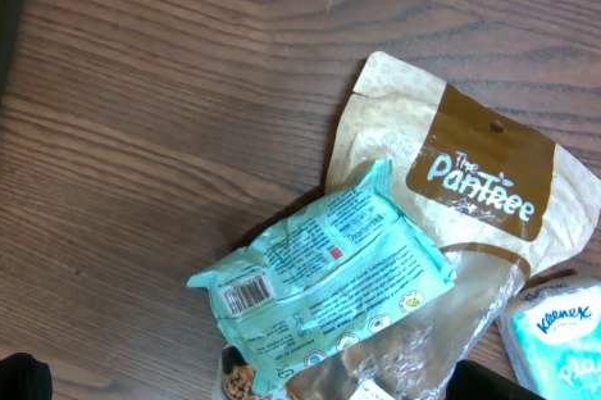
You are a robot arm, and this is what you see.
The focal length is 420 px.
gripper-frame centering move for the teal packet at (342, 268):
Right by 0.05 m / down by 0.04 m
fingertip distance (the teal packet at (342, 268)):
0.13 m
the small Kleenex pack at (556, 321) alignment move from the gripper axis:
Right by 0.17 m / down by 0.07 m
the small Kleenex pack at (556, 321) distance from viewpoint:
0.22 m
